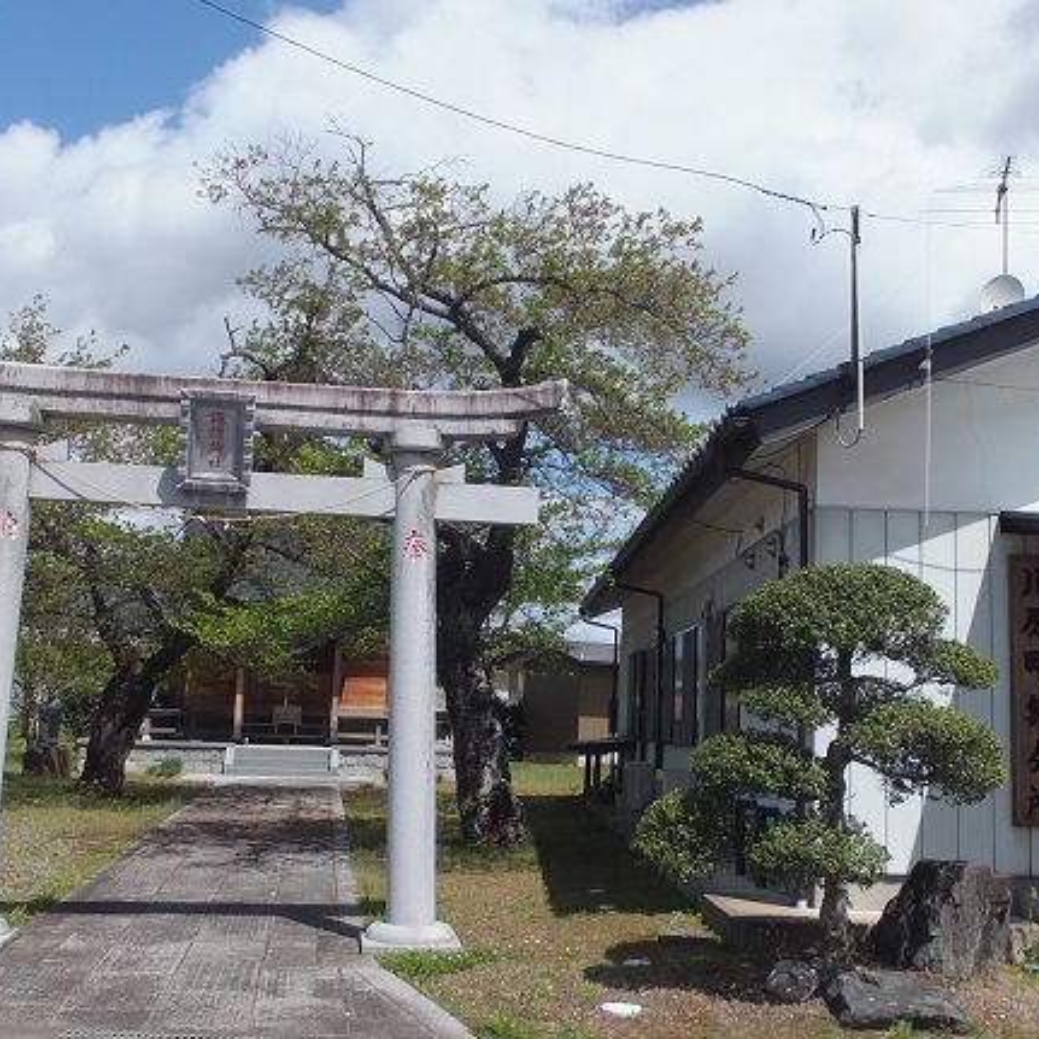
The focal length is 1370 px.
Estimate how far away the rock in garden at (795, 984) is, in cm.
766.4
